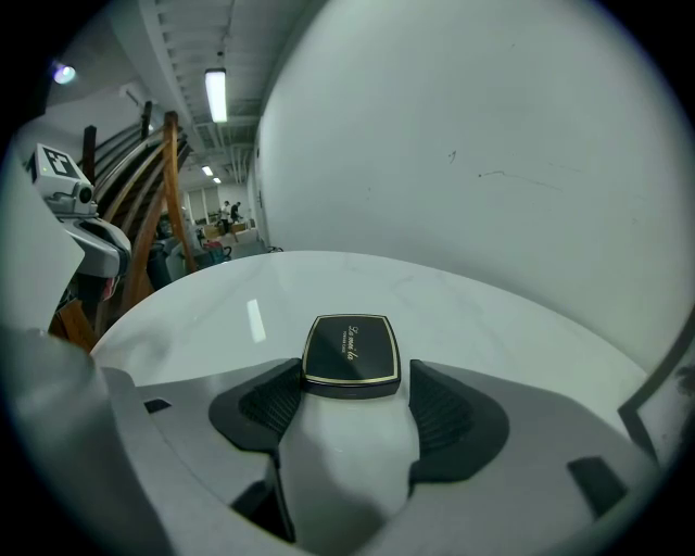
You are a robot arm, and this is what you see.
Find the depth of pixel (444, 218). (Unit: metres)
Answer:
0.298 m
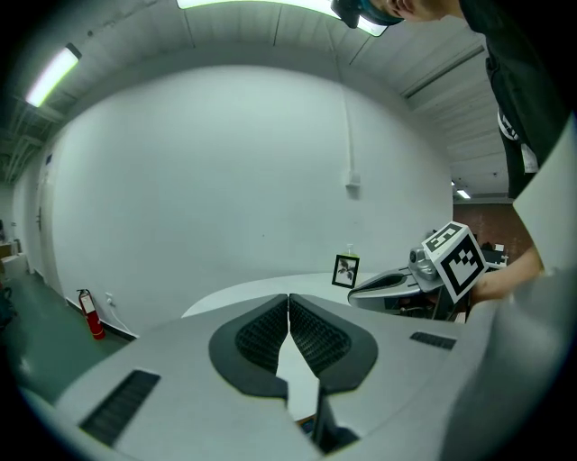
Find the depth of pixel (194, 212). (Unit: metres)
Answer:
0.637 m
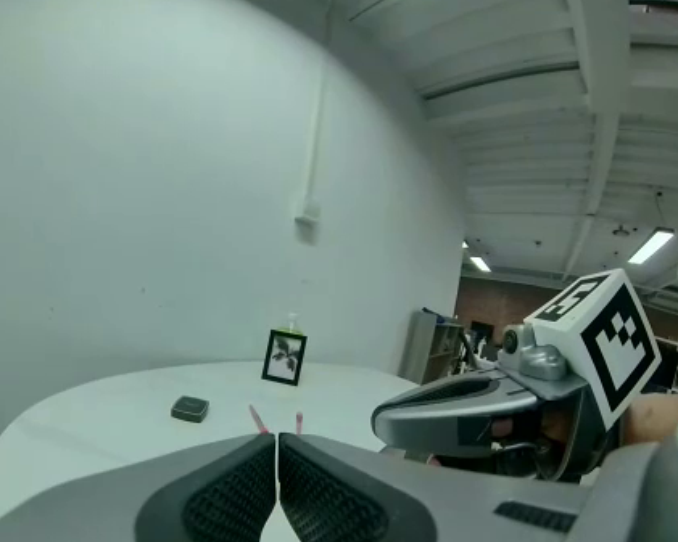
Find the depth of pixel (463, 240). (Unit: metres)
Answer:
2.442 m
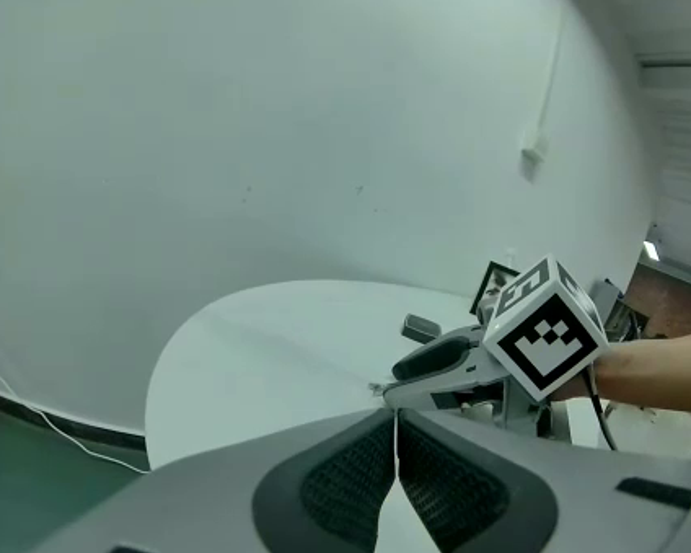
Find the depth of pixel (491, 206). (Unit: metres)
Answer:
0.694 m
